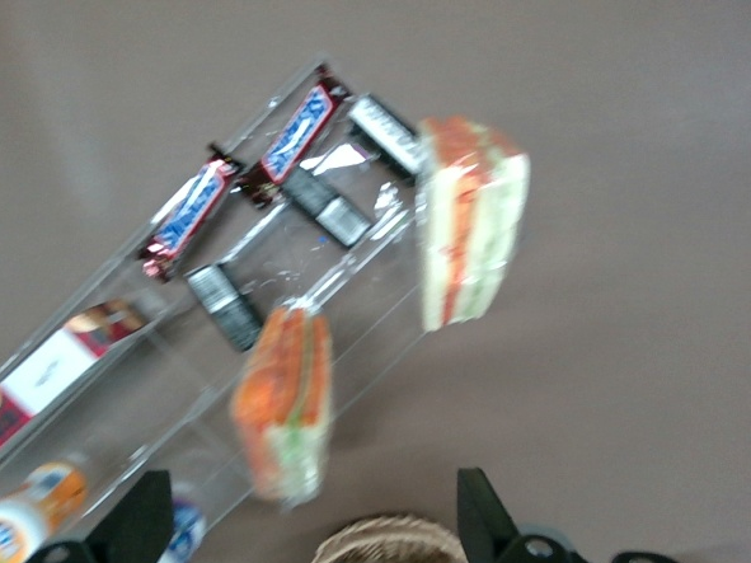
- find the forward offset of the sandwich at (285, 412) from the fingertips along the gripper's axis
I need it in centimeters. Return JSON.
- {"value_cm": 12.2}
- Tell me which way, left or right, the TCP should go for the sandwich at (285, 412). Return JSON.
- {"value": "left"}
